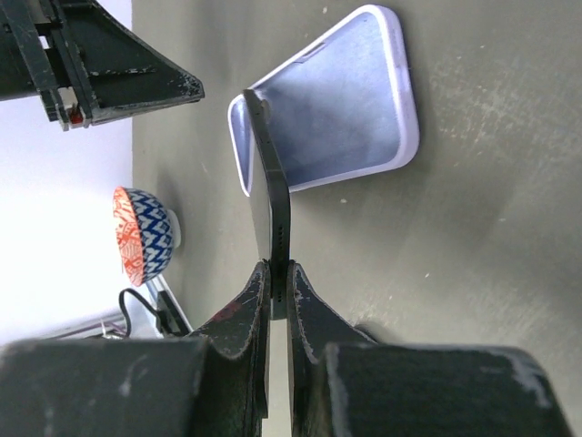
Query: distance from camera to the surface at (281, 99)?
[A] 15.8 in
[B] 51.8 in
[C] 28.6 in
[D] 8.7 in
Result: D
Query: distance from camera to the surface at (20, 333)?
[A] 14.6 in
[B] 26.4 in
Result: B
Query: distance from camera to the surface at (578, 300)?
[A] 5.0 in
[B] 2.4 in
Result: A
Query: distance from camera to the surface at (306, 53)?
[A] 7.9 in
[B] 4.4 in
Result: A
